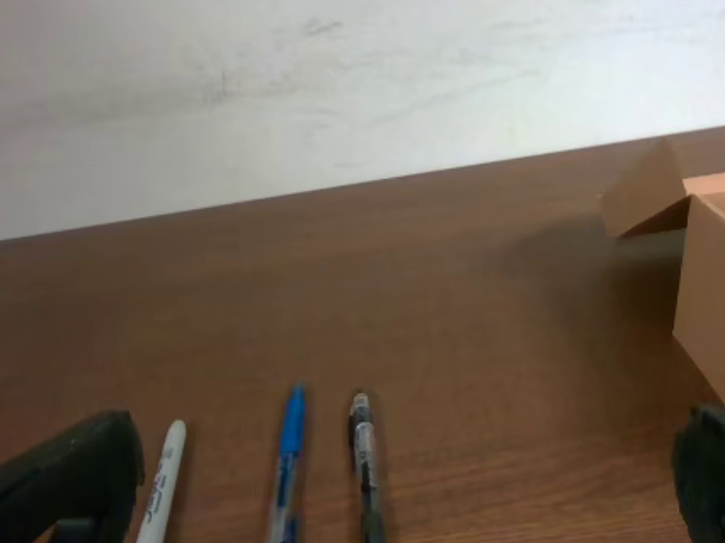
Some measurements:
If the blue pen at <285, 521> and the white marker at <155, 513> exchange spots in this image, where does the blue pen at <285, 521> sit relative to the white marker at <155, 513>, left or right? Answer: left
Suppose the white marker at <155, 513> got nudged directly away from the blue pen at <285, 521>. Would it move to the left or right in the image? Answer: left
